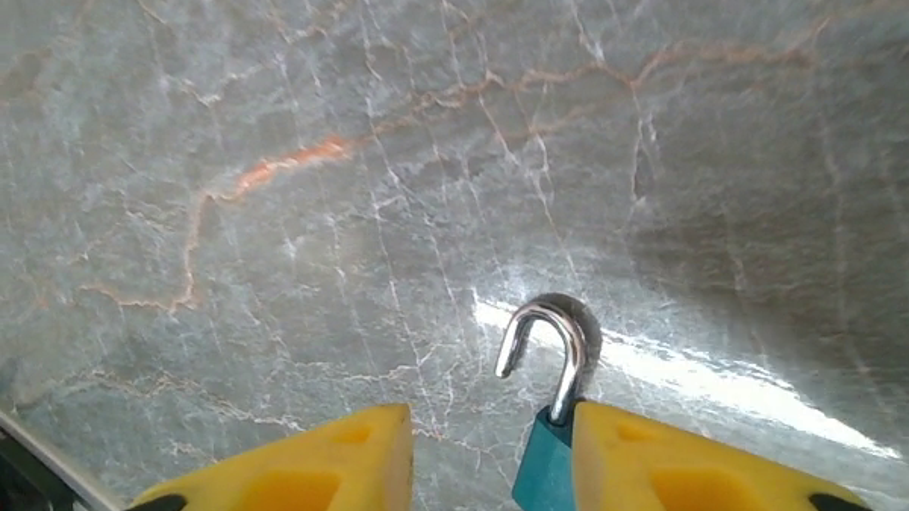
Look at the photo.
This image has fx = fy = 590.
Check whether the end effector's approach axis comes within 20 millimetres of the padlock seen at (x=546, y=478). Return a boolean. False
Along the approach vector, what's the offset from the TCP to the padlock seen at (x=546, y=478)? Roughly 22 millimetres.
